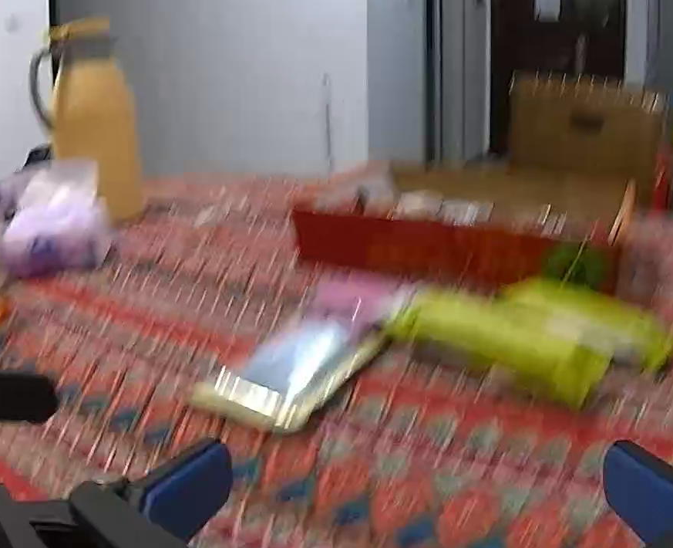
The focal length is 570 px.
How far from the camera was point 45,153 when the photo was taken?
2465 millimetres

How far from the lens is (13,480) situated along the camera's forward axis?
0.302 metres

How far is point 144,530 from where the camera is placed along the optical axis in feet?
0.239

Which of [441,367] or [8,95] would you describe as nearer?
[441,367]

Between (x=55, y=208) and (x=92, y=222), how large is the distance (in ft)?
0.200

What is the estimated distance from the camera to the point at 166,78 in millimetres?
3669

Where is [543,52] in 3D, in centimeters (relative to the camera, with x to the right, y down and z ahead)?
(170.7, -192.8, 443.9)

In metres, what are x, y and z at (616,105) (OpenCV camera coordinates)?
(0.660, -0.419, 1.225)

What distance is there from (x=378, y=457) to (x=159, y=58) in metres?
3.901

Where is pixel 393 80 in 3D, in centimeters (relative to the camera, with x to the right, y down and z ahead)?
(31.5, -115.4, 328.3)

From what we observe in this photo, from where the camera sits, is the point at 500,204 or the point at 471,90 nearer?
the point at 500,204

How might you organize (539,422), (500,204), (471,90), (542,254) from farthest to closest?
1. (471,90)
2. (500,204)
3. (542,254)
4. (539,422)

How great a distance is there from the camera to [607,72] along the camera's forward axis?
4220 millimetres

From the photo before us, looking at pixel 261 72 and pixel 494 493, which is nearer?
pixel 494 493

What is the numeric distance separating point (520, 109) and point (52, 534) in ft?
4.681

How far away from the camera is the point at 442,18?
12.581 ft

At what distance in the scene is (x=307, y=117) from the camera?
3.246 m

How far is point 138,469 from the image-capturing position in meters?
0.314

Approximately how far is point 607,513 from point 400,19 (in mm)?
3427

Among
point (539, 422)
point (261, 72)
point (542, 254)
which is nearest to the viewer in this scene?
point (539, 422)

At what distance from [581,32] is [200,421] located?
4.886 meters

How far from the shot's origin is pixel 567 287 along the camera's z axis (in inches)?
18.57

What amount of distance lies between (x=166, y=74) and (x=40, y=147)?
135.6 cm
